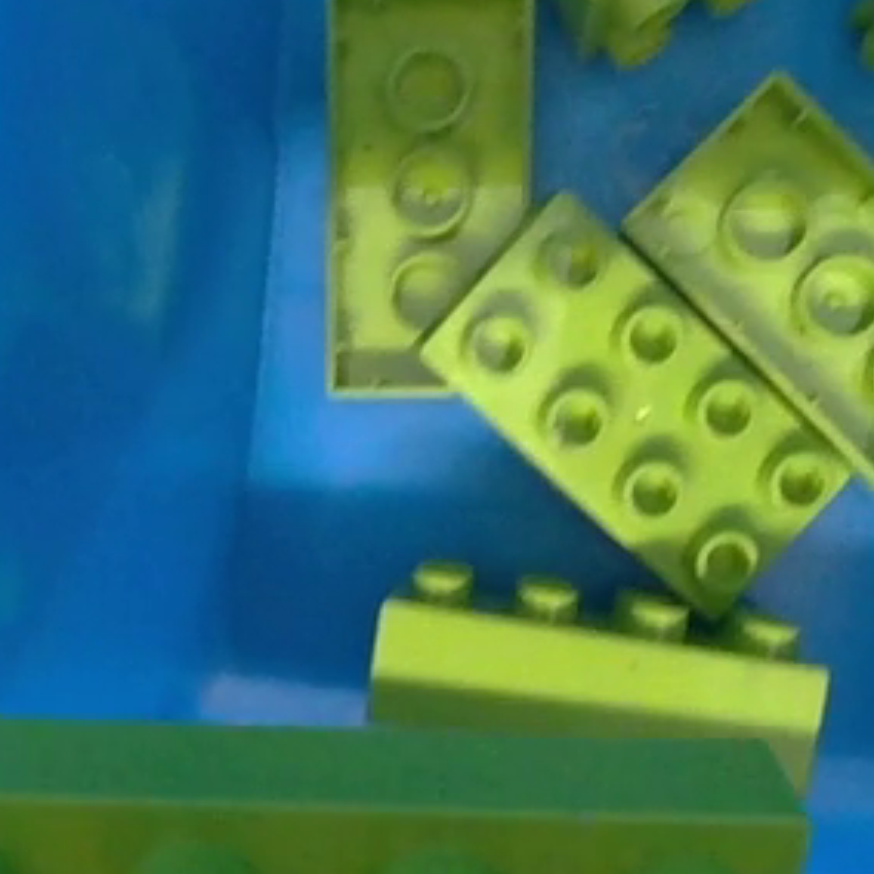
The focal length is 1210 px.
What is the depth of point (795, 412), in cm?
18.2
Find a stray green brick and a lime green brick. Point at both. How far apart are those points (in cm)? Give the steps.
Stray green brick: pixel (427, 54), depth ~ 19.1 cm
Lime green brick: pixel (789, 239), depth ~ 18.3 cm
Gap in the image plane ~ 6.3 cm
Depth gap = 19.1 - 18.3 = 0.8 cm
Straight-line distance = sqrt(gap in the image plane**2 + depth gap**2) = sqrt(6.3**2 + 0.8**2) = 6.4 cm
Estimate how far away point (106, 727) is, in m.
0.08
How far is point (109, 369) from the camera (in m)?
0.15
